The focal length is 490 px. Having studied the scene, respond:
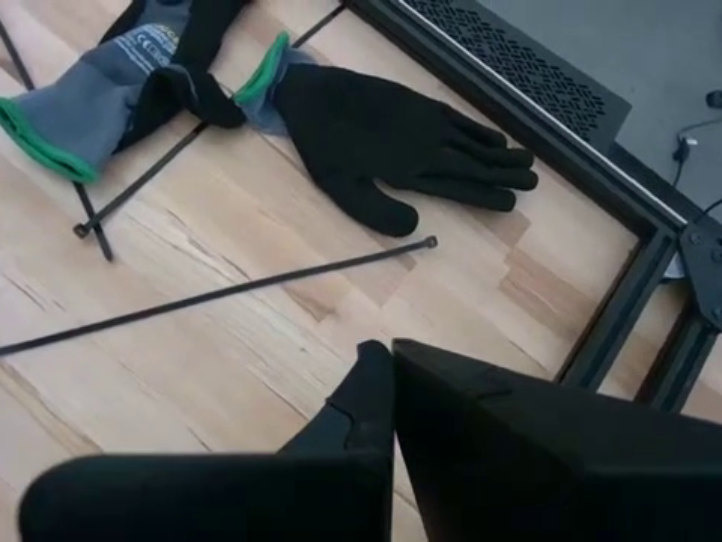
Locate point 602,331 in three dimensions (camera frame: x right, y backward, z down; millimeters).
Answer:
(167, -341, 42)

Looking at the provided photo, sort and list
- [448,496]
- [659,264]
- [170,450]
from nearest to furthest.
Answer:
[448,496]
[170,450]
[659,264]

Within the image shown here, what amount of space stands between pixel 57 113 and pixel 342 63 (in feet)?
0.686

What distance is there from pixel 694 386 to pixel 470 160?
228mm

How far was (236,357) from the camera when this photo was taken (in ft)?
1.006

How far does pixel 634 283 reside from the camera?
358 mm

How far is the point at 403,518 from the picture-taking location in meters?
0.295

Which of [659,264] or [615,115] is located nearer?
[659,264]

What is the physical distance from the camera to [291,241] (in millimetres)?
337

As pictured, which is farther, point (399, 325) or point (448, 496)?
point (399, 325)

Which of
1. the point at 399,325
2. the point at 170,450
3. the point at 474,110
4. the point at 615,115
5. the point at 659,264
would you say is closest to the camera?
the point at 170,450

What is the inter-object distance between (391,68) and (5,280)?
1.038 ft

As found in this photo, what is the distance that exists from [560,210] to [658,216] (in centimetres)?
7.4

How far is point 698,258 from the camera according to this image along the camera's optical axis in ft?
1.211

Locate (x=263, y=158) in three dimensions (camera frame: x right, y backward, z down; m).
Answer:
(-0.071, -0.352, -0.081)

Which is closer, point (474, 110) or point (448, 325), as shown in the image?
point (448, 325)

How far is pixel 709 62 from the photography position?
1718 millimetres

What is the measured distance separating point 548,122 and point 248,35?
245mm

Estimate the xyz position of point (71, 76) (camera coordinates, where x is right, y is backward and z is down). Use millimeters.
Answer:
(-198, -325, -133)

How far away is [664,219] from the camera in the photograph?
0.380 metres

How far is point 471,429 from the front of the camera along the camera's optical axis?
0.068m

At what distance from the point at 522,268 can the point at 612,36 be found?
169.8 cm

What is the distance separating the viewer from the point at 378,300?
1.103 ft
